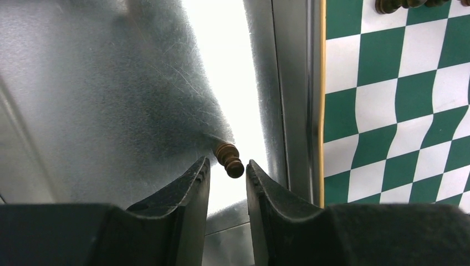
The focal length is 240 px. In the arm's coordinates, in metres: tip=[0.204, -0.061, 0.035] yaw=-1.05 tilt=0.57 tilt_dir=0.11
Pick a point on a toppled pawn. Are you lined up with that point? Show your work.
Toppled pawn: at (227, 153)
Where the gripper would land: (226, 163)
Gap right in the picture ≈ 0.001 m
Gap up in the picture ≈ 0.005 m
Picture right, in the arm's axes = (cos(yaw), sin(yaw)) = (cos(-1.05), sin(-1.05)) = (0.498, -0.867)
Picture up, in the arm's axes = (-sin(yaw), cos(yaw)) = (0.867, 0.498)
Move = gap right · picture right + gap up · picture up = 0.001 · (0.498, -0.867) + 0.005 · (0.867, 0.498) = (0.005, 0.002) m
Target = tip + move = (0.204, -0.061) + (0.005, 0.002) = (0.209, -0.059) m
Length of the move = √(0.005² + 0.002²) = 0.005 m
Lined up (within 0.02 m)? 0.005 < 0.02, so yes
